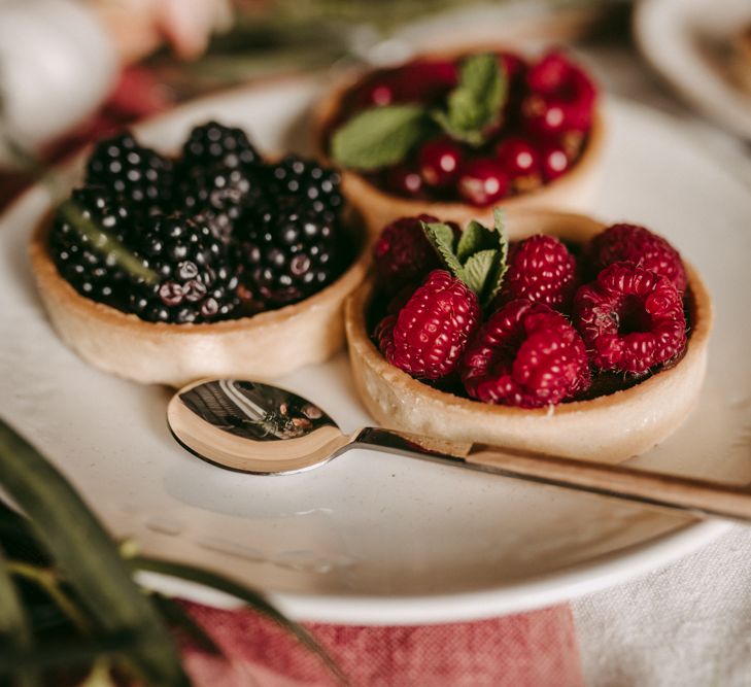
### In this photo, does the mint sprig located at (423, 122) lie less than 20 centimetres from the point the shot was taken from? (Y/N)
N

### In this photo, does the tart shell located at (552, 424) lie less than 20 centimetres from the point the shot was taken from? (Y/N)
N

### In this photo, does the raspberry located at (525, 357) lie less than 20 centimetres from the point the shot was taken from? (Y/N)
N

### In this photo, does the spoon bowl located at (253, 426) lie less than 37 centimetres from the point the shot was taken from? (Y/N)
Y

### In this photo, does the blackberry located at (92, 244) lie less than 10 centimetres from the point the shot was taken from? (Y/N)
N

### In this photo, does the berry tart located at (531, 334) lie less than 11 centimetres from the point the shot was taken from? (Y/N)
N

